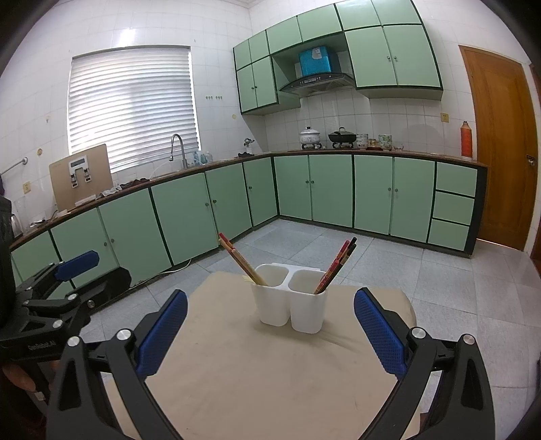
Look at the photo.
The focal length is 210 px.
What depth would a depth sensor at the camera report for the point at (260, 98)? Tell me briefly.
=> The point at (260, 98) sits 2.11 meters from the camera.
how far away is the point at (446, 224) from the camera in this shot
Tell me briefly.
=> From where the picture was taken, the point at (446, 224) is about 1.21 meters away.
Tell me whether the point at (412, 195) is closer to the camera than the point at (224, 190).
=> yes
